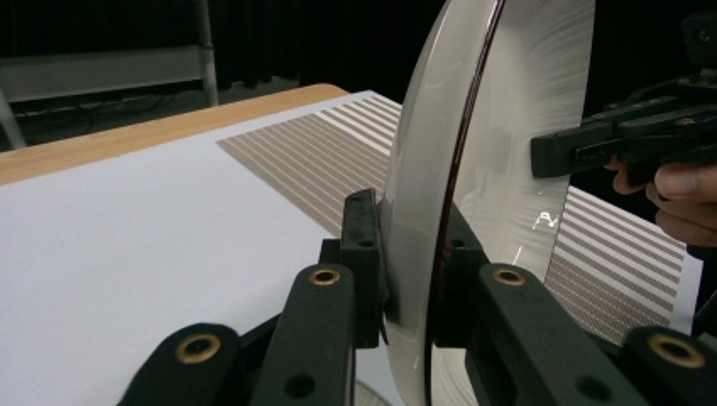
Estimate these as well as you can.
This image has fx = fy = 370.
The picture puts the spot at pixel (251, 27) at a depth of 5.5 feet.
From the lens, the spot at pixel (185, 95) is about 5.5 feet away.
The spot at pixel (200, 330) is at a depth of 0.2 feet.
The distance of the spot at pixel (660, 318) from the spot at pixel (185, 95) is about 6.0 feet.
From the viewpoint of this photo, the spot at pixel (217, 104) is 5.8 feet away.
Relative to the camera, the spot at pixel (224, 295) sits at a depth of 0.9 feet.
Along the camera's viewing axis, the spot at pixel (660, 318) is 1.0 feet out.
